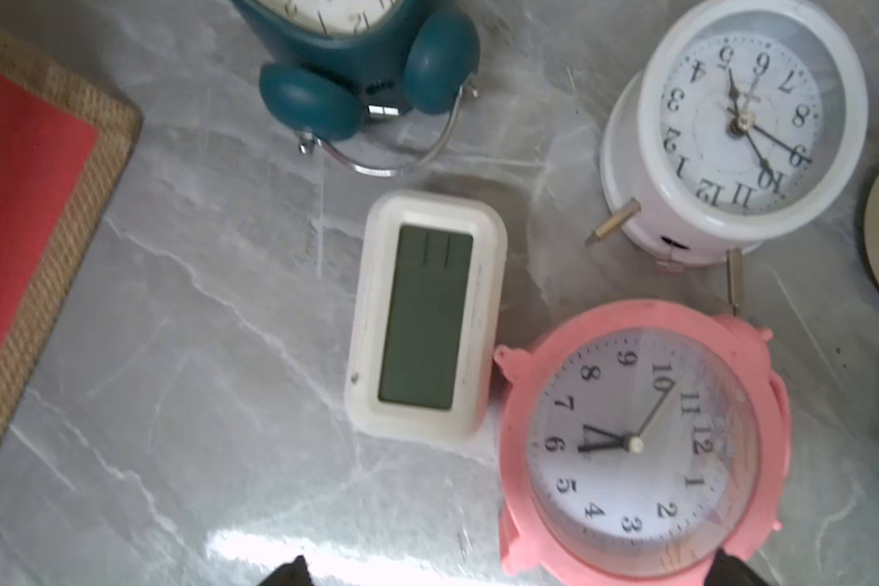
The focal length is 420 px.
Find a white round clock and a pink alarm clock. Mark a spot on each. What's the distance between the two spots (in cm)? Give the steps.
White round clock: at (738, 122), depth ≈ 15.2 cm
Pink alarm clock: at (639, 455), depth ≈ 16.6 cm
Offset in the image plane ≈ 12.0 cm
Depth offset = 16.6 - 15.2 = 1.4 cm
Distance = √(offset in the image plane² + depth offset²) = √(12.0² + 1.4²) = 12.1 cm
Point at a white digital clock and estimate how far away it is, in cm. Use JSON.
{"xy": [426, 317], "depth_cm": 16.1}
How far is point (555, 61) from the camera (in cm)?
19.3
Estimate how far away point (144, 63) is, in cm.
18.8
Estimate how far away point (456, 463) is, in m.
0.190
